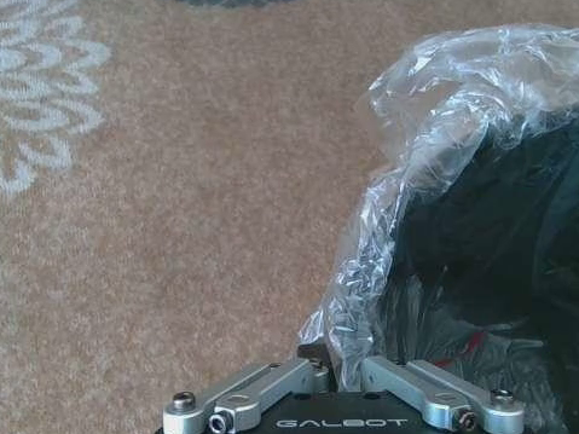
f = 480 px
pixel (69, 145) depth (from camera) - 49 centimeters
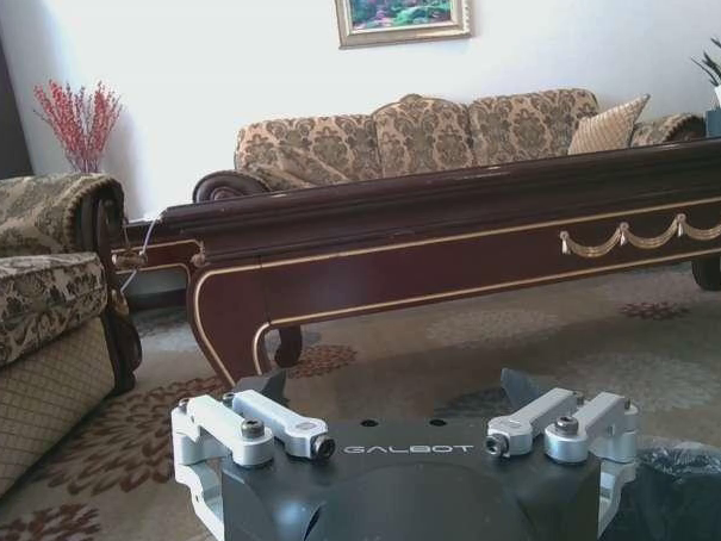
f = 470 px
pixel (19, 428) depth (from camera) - 91 centimeters
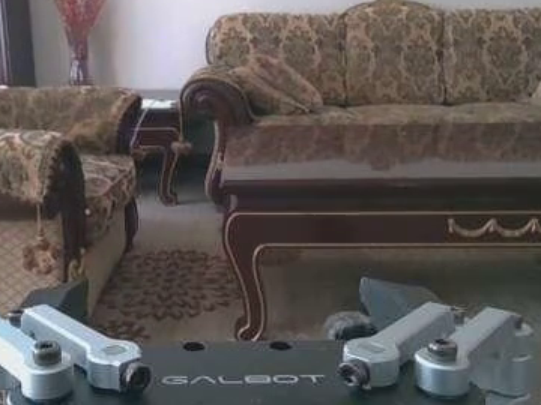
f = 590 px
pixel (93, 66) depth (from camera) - 357 centimeters
